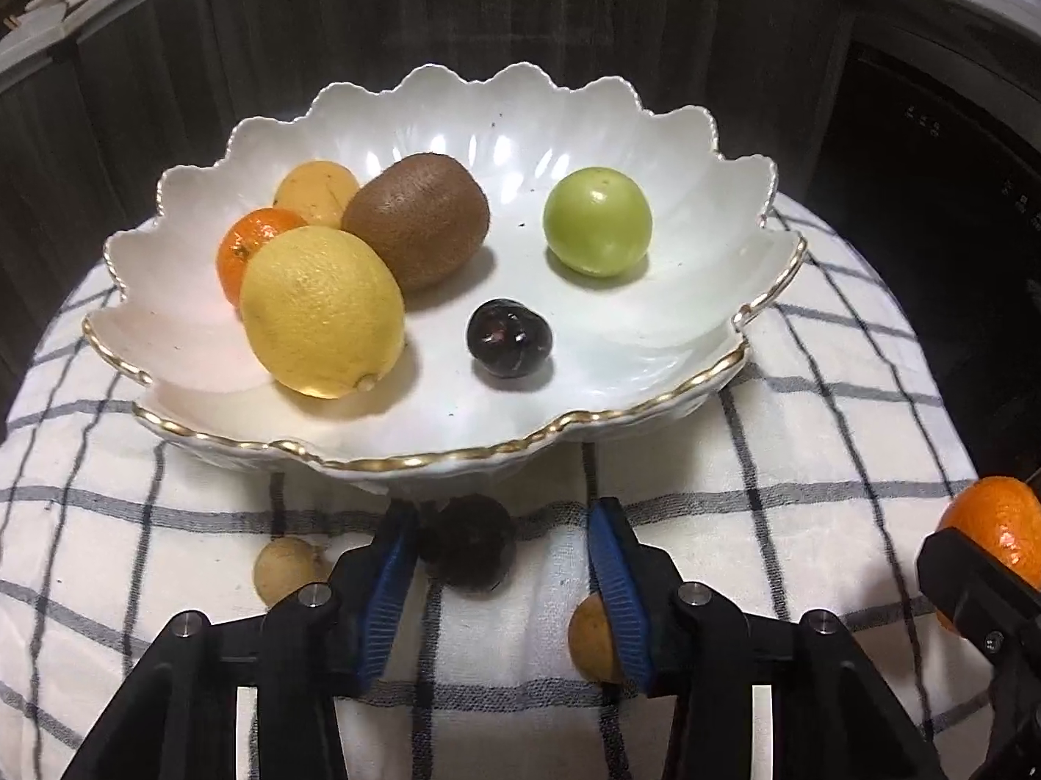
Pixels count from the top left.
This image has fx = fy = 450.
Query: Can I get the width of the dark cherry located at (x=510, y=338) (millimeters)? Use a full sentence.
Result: The real width of the dark cherry located at (x=510, y=338) is roughly 28 millimeters.
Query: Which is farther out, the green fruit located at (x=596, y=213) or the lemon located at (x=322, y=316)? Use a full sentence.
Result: Between the green fruit located at (x=596, y=213) and the lemon located at (x=322, y=316), the greater distance from the camera belongs to the green fruit.
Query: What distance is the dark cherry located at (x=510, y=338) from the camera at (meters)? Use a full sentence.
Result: In this image, the depth of the dark cherry located at (x=510, y=338) is roughly 0.144 meters.
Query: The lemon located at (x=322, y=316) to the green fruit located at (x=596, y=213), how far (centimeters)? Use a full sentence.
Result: From the lemon located at (x=322, y=316) to the green fruit located at (x=596, y=213) it is 11.2 centimeters.
